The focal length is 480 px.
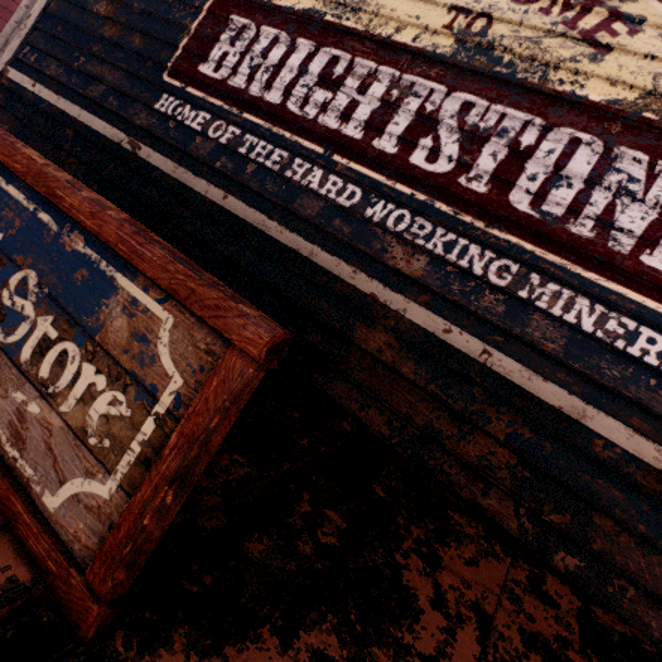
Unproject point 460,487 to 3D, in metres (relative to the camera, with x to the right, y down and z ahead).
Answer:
(0.75, 0.89, 2.86)

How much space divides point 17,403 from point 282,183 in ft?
8.74

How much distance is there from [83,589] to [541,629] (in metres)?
1.85

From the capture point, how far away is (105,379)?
139 centimetres

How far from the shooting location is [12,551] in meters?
1.35

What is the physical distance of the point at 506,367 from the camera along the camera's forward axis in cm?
286

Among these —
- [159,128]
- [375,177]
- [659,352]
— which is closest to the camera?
[659,352]

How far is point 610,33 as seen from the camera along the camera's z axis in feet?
9.68

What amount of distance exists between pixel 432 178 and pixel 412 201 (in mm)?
202

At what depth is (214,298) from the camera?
1.27m

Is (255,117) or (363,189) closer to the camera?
(363,189)

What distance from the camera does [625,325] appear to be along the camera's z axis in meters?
2.69

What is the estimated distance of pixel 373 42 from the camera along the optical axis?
3608 millimetres

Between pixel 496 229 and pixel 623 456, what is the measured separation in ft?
4.78

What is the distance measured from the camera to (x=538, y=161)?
3.00 m

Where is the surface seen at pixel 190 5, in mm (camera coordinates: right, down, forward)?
(-1366, -3191, 4428)

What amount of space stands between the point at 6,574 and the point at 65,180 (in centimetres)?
117

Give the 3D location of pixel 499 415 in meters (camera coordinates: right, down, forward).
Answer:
(0.98, 0.48, 2.85)

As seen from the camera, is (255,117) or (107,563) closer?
(107,563)

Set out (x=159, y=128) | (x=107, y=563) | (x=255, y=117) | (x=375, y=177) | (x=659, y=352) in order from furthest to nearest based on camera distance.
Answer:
(x=159, y=128) > (x=255, y=117) > (x=375, y=177) > (x=659, y=352) > (x=107, y=563)

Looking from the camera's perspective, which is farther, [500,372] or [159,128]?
[159,128]

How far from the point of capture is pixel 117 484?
1.31m

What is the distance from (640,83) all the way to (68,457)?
356 centimetres
